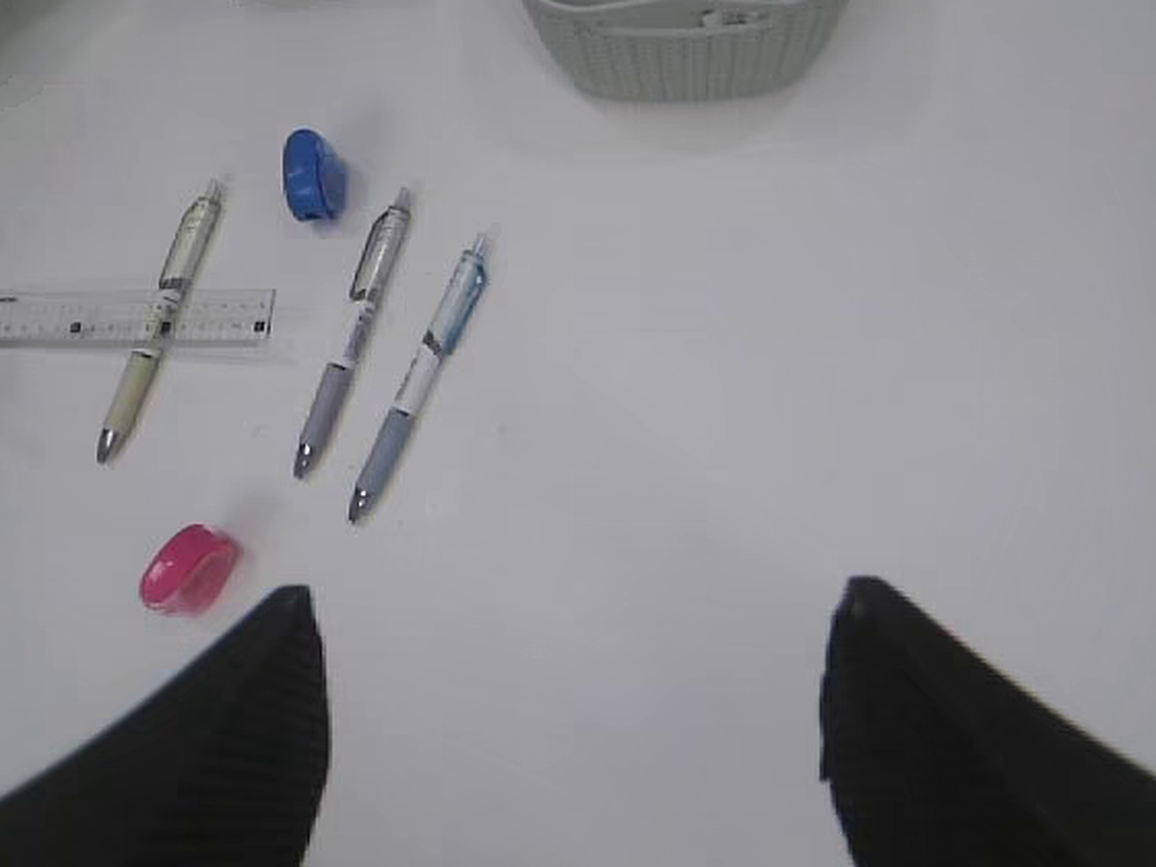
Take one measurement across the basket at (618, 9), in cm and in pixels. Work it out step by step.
Real span ≈ 13.0 cm
Opposite edges: (533, 21), (837, 21)
Span in the image = 837 - 533 = 304 px
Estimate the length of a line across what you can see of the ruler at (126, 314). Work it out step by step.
Real span ≈ 2.8 cm
Opposite edges: (126, 292), (127, 346)
Span in the image = sqrt((127 - 126)^2 + (346 - 292)^2) = 54 px
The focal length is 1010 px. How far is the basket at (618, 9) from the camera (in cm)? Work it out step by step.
Distance from the camera = focal length * real span / span in the image = 1010 * 13.0 / 304 = 43.2 cm
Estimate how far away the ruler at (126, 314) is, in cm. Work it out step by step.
Distance from the camera = focal length * real span / span in the image = 1010 * 2.8 / 54 = 52.4 cm
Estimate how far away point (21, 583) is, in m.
0.480
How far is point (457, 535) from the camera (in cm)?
46.0
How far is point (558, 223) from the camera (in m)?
0.491
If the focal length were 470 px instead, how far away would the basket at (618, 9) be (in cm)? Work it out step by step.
Distance from the camera = focal length * real span / span in the image = 470 * 13.0 / 304 = 20.1 cm
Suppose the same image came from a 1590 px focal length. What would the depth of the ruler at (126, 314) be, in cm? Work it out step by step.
Distance from the camera = focal length * real span / span in the image = 1590 * 2.8 / 54 = 82.4 cm
